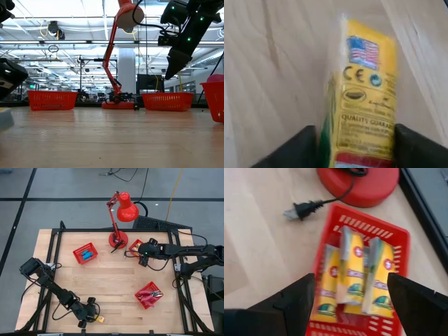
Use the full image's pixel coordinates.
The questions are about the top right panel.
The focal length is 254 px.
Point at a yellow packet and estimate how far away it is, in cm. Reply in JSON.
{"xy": [362, 115], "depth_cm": 9.4}
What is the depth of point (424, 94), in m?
0.144
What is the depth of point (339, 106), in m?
0.092
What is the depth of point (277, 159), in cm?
7.2
